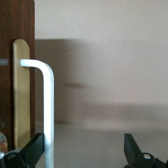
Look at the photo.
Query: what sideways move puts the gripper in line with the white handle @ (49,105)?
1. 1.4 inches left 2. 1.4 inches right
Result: 1
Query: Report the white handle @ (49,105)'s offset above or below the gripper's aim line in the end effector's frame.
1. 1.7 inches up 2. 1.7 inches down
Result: 1
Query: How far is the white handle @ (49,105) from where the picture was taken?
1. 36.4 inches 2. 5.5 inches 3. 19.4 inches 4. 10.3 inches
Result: 2
